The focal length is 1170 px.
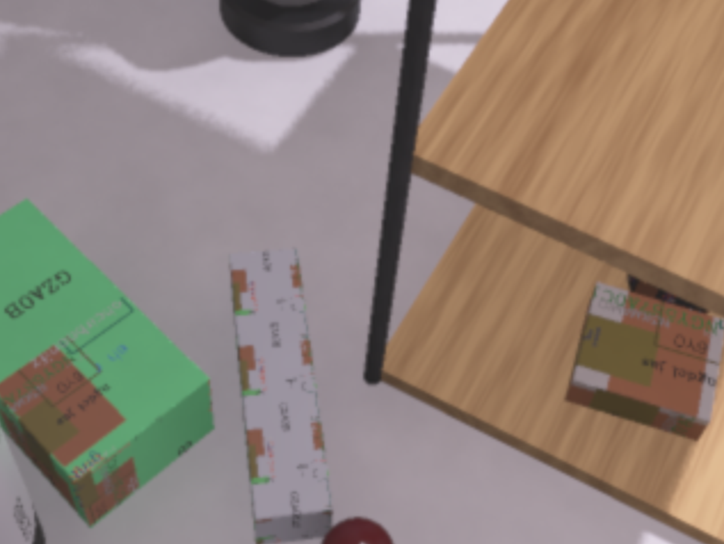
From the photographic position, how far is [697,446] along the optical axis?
0.708 metres

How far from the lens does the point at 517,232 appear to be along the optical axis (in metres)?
0.792

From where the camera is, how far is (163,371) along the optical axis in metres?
0.662

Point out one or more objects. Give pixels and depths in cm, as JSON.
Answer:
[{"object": "box", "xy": [279, 398], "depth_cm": 68.3}]

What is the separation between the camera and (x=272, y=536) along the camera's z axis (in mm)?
665

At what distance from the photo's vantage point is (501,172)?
21.69 inches

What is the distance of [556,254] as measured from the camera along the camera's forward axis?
783 mm

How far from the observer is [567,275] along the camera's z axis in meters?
0.774

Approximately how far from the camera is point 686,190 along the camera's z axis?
1.809 feet
